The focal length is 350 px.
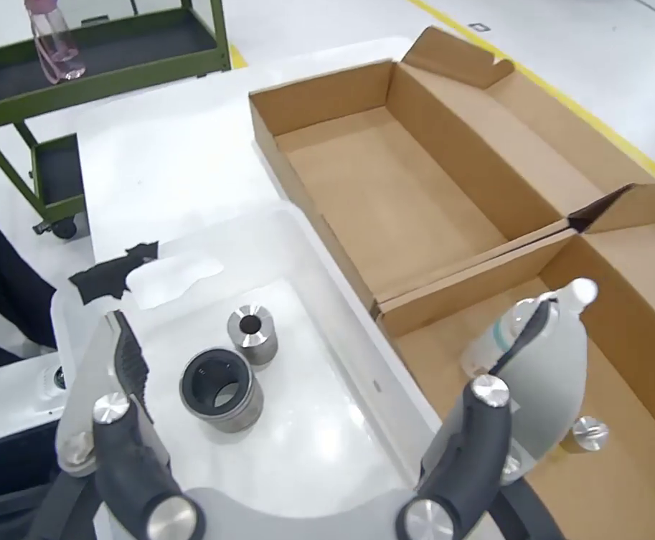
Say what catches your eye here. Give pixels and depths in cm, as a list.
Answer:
- tray (299, 427): 28.1 cm

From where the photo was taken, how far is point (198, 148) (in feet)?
1.551

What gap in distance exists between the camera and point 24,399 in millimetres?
509

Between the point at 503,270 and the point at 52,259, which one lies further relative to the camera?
the point at 52,259

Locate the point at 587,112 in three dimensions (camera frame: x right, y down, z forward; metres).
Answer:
(1.297, -0.791, 1.744)

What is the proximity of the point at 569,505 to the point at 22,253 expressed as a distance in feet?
5.176

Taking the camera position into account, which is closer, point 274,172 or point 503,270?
point 503,270

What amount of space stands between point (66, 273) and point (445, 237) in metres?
1.244

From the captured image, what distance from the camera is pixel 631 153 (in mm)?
1577

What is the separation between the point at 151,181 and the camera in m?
0.435

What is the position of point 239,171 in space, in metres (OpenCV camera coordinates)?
(-0.119, -0.127, 0.448)

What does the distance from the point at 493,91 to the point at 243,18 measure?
231.4cm

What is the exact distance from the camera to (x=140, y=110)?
0.519 metres

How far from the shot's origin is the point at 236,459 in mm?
265

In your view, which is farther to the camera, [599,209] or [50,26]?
[50,26]

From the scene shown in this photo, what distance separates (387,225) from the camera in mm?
398

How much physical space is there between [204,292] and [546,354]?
11.58 inches

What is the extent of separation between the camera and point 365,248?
0.379m
